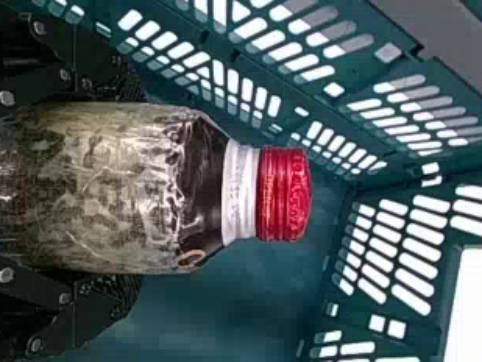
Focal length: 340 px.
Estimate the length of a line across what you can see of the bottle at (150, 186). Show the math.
True size ≈ 6.8 cm
Edges: (150, 103), (150, 273)
Apparent size = 273 - 103 = 170 px
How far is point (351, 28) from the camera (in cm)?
19.2
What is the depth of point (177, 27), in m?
0.238
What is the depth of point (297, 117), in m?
0.297
